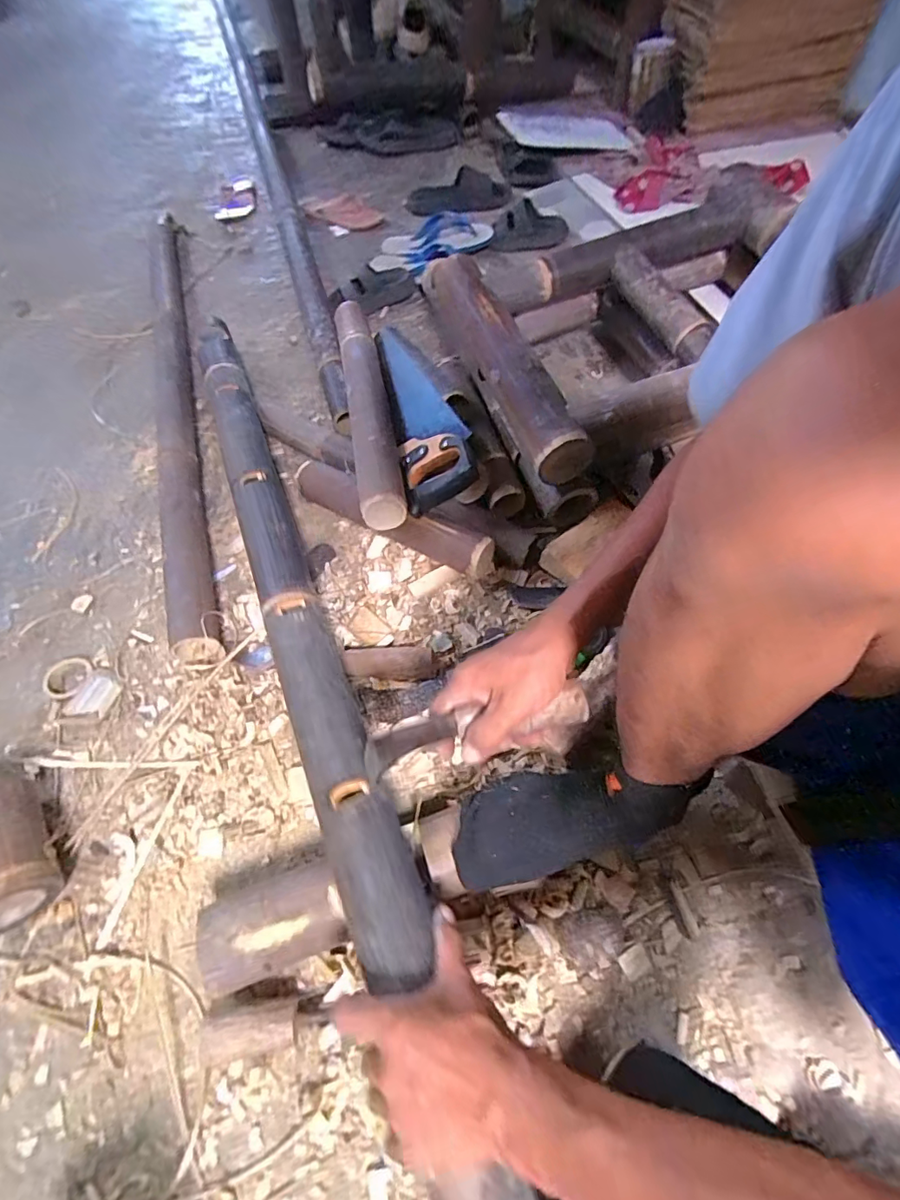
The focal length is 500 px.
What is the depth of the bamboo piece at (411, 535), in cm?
74.4
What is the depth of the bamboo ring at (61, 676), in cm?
64.7
